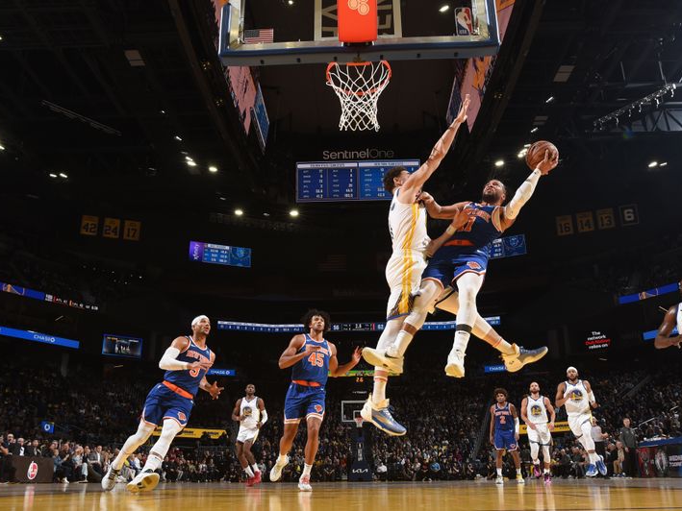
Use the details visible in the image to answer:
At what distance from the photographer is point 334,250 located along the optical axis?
101 ft

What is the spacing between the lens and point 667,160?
2377cm

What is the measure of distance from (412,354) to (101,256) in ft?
57.7

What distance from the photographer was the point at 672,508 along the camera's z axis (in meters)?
3.41

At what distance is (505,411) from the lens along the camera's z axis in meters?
12.5

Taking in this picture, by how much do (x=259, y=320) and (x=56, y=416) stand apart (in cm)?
1173

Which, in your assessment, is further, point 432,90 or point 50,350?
point 50,350

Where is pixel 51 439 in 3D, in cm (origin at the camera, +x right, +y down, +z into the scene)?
(-1110, 707, 2228)

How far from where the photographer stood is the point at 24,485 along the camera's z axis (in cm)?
1299

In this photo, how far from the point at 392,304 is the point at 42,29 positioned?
37.9 ft

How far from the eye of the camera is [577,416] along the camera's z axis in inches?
478

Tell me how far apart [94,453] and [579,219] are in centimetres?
2322

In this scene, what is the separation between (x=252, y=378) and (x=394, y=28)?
27340mm

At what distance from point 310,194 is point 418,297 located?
12.3m

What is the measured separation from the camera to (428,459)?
2355cm

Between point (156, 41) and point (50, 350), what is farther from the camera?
point (50, 350)

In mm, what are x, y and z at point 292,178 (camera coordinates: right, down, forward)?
(-1917, -3089, 23081)

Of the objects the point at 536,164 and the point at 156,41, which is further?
the point at 156,41

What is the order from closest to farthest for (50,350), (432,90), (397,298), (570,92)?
1. (397,298)
2. (570,92)
3. (432,90)
4. (50,350)

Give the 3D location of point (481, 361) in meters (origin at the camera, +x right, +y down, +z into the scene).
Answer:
(7.83, 5.92, 32.15)

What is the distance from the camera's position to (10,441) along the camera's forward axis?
54.1 feet

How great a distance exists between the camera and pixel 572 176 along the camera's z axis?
25.5m

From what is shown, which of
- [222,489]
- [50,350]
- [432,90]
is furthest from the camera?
[50,350]
